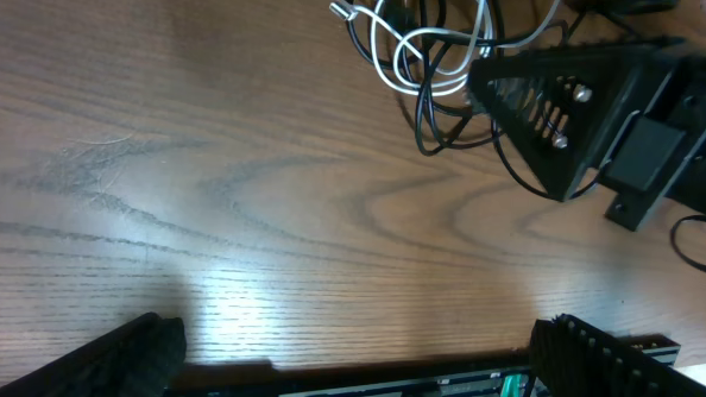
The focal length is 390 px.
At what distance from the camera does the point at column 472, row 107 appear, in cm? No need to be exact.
About 35 cm.
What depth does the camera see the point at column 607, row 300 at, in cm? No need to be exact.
Approximately 50 cm.
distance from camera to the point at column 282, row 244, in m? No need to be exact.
The point at column 282, row 244 sits about 0.32 m away.
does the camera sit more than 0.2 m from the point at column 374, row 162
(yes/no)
Yes.
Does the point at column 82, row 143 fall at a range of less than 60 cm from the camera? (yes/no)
Yes.
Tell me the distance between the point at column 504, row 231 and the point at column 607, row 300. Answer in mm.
226 mm or so.
